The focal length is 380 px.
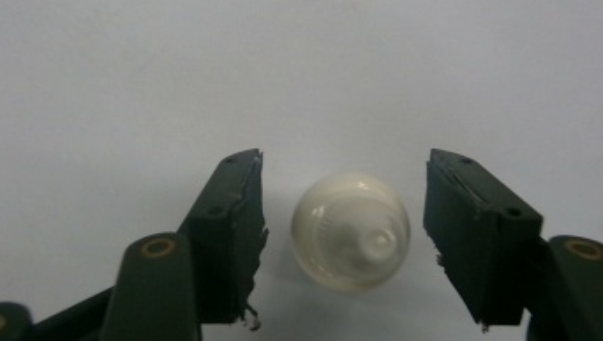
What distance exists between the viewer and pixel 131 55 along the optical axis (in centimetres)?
15.4

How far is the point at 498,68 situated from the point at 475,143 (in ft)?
0.11

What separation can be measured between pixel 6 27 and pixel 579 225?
0.796ft

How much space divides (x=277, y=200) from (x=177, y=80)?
6.3 centimetres

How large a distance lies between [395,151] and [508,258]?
82 millimetres

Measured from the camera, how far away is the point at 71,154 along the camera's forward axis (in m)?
0.15

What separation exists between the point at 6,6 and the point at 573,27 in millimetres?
236

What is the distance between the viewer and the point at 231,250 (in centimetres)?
7.2

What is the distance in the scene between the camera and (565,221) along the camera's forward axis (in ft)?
0.48

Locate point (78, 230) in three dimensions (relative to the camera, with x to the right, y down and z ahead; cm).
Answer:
(-8.4, 2.3, 14.7)

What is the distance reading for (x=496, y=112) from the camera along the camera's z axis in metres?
0.15

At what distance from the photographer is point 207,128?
0.15 metres

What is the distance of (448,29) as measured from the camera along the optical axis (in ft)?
0.51

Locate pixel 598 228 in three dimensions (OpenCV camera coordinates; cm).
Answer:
(11.7, 2.3, 14.8)

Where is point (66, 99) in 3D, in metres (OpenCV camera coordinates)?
(-0.093, -0.028, 0.152)

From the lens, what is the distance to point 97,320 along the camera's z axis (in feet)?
0.21

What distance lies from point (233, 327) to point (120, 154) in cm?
7.9

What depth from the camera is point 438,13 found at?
15.6cm
